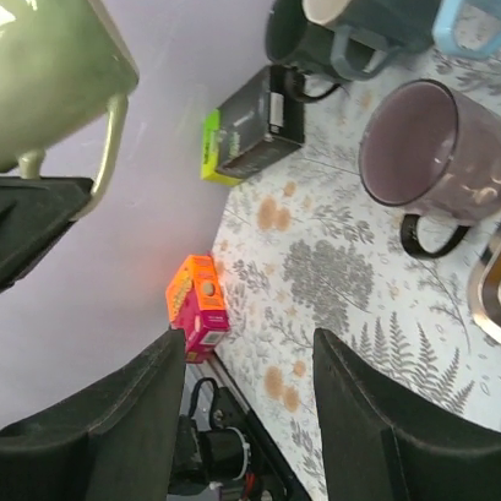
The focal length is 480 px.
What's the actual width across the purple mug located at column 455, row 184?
9.5 cm.

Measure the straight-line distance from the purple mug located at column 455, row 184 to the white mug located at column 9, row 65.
26.5 cm.

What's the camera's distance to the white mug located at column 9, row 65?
20.6 cm.

